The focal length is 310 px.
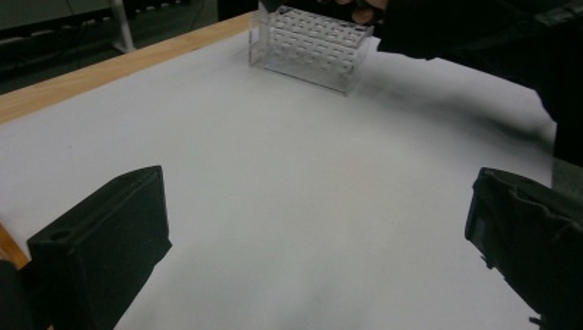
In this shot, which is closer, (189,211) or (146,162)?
(189,211)

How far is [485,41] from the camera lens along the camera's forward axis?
1.125 feet

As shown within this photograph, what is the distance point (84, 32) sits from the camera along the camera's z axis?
1.864 m

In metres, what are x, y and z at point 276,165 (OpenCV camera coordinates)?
(-0.016, 0.000, 0.321)

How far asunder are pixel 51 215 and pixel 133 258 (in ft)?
0.783

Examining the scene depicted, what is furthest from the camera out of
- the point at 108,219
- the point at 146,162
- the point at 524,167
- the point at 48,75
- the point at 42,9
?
the point at 48,75

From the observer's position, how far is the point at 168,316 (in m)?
0.205

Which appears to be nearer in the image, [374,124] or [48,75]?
[374,124]

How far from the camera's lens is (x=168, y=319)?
0.668ft

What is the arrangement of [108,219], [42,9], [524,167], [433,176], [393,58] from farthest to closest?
1. [42,9]
2. [393,58]
3. [524,167]
4. [433,176]
5. [108,219]

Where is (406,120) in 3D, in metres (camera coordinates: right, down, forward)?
(0.147, -0.057, 0.405)

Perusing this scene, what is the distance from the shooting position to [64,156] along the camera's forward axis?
0.299 metres

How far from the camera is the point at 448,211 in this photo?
0.297 meters

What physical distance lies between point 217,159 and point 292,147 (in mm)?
81

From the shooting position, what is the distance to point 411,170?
1.098 ft

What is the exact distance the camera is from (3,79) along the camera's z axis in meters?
1.431

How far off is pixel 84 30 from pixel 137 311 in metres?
2.238

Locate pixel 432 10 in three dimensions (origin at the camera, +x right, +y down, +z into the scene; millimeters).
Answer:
(156, -172, 350)

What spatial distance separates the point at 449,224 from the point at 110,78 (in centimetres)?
47.0

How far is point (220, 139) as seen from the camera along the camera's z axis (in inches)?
13.47

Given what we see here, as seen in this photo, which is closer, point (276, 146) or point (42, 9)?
point (276, 146)

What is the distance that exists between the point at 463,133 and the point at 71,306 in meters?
0.428

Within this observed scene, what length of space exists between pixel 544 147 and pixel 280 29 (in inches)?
14.34
